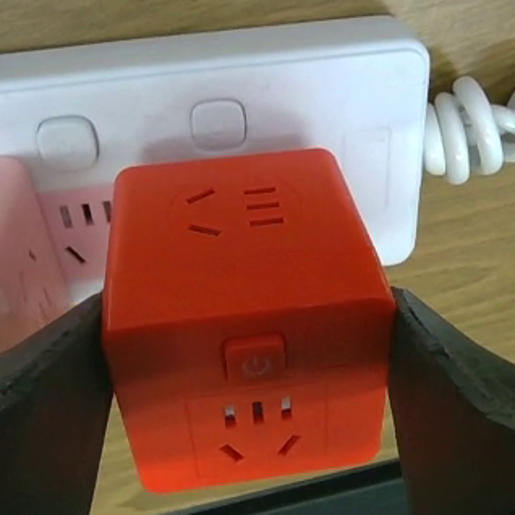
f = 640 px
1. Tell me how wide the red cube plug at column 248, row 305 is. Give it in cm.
I'd say 5.6cm.
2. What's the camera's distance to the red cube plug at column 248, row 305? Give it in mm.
It's about 125mm away.
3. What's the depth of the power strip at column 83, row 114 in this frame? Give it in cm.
Around 17.6cm.
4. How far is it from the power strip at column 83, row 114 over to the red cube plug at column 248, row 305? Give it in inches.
I'd say 3.3in.
